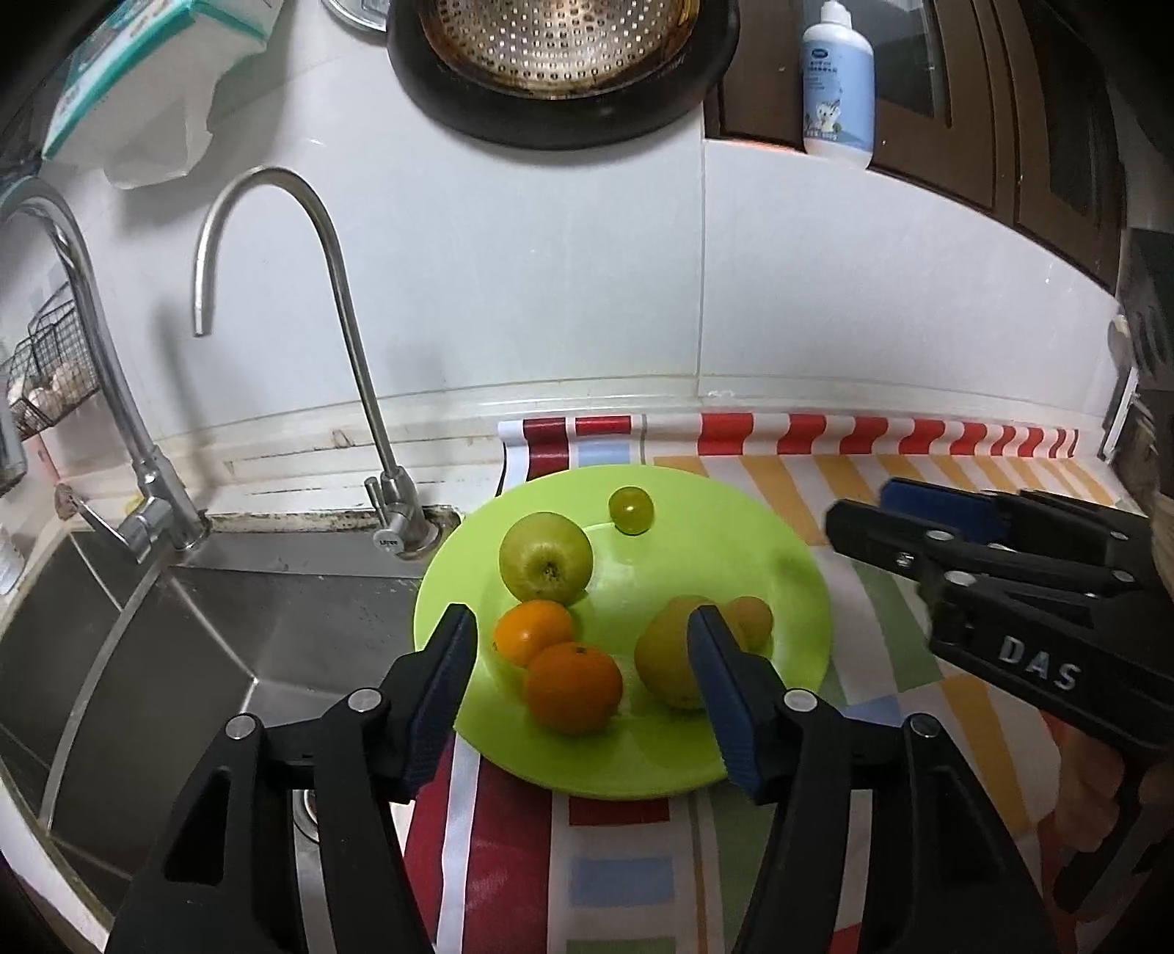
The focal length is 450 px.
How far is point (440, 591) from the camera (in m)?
0.235
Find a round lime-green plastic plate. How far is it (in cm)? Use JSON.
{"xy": [777, 543], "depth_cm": 25.1}
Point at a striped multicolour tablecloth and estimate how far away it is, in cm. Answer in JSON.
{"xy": [902, 660], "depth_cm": 19.3}
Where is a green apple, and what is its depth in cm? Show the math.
Position in the image: (545, 555)
Edge pixels: (499, 553), (593, 561)
Span in pixels = √((593 − 499)² + (561 − 553)²) = 94 px
True span ≈ 4.8 cm
Depth = focal length × true span ÷ span in pixels = 450 × 4.8 ÷ 94 = 23.0 cm
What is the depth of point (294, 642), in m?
0.250
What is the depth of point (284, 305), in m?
0.292
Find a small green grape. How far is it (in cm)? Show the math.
Position in the image: (630, 509)
Edge pixels: (631, 486), (631, 536)
Span in pixels = 536 − 486 = 50 px
True span ≈ 3.1 cm
Depth = focal length × true span ÷ span in pixels = 450 × 3.1 ÷ 50 = 27.9 cm
